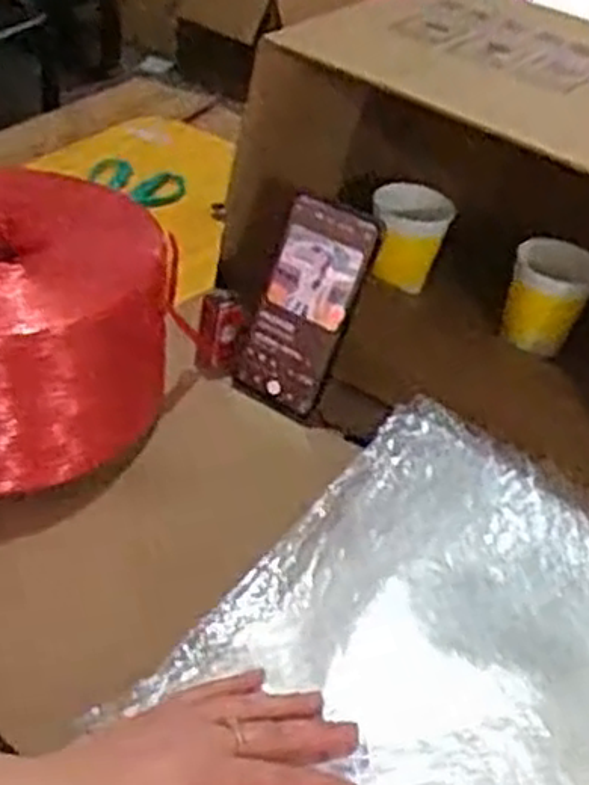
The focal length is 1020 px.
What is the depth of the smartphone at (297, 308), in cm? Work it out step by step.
Edges: (342, 206), (268, 405)
Real size across the line of sight: about 16.1 cm
Apparent size = sqrt((342 - 268)^2 + (405 - 206)^2) = 212 px
Depth = focal length * real size / apparent size = 1020 * 16.1 / 212 = 77.5 cm
